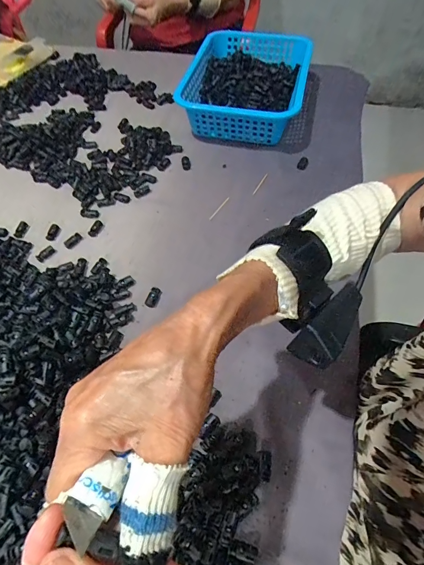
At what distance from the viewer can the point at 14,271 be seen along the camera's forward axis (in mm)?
483

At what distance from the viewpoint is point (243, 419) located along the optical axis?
379mm

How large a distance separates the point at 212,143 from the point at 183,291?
1.108 ft

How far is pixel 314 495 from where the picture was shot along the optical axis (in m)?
0.339

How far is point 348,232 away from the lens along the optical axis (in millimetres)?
262

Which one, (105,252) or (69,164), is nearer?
(105,252)

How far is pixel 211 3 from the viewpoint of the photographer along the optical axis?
891 millimetres

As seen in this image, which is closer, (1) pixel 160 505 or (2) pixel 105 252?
(1) pixel 160 505

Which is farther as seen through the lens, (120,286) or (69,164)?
(69,164)

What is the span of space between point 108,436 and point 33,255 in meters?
0.422

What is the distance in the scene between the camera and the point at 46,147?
0.634 m

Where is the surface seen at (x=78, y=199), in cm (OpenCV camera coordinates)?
(-22.2, -13.9, 57.3)

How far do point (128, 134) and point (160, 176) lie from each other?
13.0 centimetres

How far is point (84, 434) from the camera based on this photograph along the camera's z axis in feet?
0.513

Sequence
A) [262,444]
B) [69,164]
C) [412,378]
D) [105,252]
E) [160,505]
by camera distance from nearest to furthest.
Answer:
1. [160,505]
2. [412,378]
3. [262,444]
4. [105,252]
5. [69,164]

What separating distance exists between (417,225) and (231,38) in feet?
2.260

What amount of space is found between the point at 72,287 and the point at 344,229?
0.350 meters

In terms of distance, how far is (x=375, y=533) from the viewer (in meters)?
0.285

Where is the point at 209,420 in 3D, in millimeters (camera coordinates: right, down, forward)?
(-3, 149, 373)

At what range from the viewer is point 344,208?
0.267 metres

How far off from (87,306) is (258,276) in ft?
0.987

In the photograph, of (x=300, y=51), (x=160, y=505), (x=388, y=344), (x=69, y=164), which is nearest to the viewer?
(x=160, y=505)

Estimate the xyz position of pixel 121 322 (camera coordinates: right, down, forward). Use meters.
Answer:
(-0.117, 0.051, 0.445)
